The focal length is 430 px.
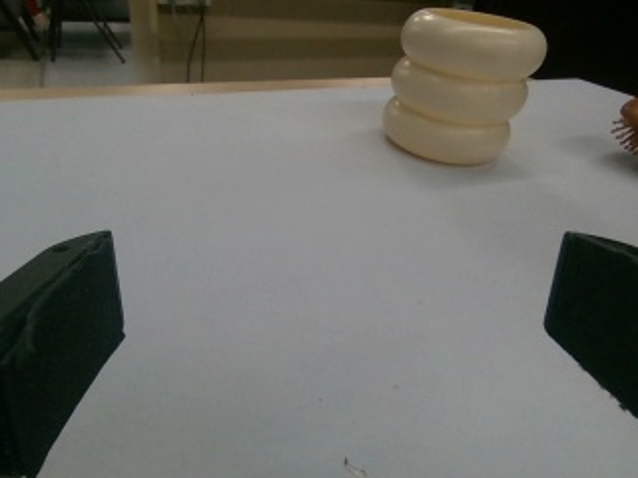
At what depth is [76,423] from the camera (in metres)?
0.13

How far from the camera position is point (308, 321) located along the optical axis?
188mm

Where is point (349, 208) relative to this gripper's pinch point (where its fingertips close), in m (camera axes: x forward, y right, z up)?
(0.163, 0.017, 0.021)

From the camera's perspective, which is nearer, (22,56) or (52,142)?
(52,142)

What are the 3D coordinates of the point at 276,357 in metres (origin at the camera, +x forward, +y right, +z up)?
(0.170, -0.017, -0.047)

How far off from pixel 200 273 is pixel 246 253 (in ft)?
0.09

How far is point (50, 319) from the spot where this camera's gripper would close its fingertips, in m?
0.07

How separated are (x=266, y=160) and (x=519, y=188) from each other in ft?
0.62

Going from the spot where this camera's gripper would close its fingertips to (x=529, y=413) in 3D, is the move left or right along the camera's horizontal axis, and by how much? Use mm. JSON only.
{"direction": "right", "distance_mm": 77}

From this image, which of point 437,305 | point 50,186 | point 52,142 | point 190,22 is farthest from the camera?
point 190,22

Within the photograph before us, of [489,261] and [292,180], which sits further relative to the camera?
[292,180]

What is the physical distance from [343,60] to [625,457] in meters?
1.67

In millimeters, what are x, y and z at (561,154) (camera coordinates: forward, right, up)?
(407, 218, 77)

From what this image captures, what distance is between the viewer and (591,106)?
0.55m

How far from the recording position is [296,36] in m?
1.54

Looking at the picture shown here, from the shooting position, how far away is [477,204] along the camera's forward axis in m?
0.30

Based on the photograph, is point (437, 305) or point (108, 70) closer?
point (437, 305)

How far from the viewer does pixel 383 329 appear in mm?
192

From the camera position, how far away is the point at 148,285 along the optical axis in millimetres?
191

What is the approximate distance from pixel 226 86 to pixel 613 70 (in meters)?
0.89

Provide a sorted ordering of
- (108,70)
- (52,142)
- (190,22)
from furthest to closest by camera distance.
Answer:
(108,70), (190,22), (52,142)

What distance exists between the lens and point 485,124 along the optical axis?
33.1 cm

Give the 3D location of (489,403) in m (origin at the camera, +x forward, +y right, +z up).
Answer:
(0.169, 0.064, -0.063)

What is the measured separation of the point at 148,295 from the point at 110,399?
0.05 metres

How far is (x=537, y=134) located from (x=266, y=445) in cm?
41.8

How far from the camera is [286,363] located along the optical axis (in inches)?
6.64

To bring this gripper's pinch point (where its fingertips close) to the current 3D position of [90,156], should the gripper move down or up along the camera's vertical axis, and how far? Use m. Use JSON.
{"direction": "up", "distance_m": 0.058}
